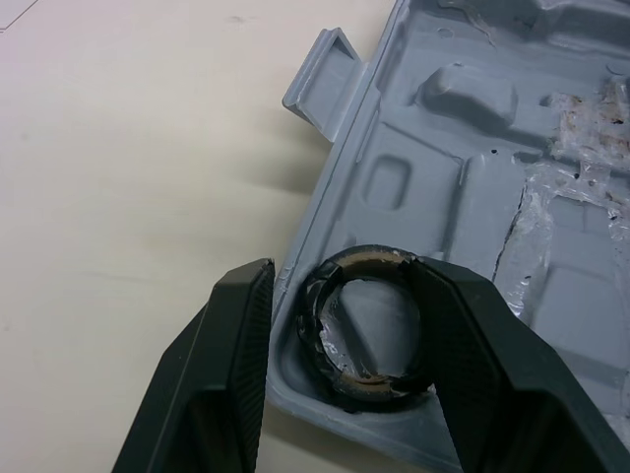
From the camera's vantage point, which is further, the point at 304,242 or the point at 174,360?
the point at 304,242

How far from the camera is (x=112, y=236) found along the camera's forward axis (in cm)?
14.0

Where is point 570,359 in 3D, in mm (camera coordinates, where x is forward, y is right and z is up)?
(105, 72, -34)

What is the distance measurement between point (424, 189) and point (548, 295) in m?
0.049

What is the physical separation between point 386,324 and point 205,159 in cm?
9.6

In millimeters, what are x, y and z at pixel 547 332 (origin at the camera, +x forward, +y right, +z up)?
(109, 68, -27)

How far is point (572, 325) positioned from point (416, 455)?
6.2cm

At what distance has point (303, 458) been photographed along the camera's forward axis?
4.07 inches

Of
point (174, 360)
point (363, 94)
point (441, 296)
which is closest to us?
point (174, 360)

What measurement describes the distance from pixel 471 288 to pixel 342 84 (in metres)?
0.083

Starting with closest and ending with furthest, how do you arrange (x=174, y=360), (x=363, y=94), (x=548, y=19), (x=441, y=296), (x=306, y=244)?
(x=174, y=360), (x=441, y=296), (x=306, y=244), (x=363, y=94), (x=548, y=19)

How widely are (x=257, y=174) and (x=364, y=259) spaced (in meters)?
0.061

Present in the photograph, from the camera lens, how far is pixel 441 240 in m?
0.119

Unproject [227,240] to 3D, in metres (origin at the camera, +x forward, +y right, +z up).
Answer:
(0.136, -0.029, -0.001)

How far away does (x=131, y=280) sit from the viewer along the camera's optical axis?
0.432ft

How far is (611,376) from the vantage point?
10.3 cm

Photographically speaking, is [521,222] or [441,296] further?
[521,222]

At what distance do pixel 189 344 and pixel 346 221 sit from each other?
6.7 cm

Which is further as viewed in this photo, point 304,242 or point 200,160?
point 200,160

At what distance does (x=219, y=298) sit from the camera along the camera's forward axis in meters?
0.085

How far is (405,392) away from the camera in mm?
92

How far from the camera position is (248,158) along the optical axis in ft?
0.500

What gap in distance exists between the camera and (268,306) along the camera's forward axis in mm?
104
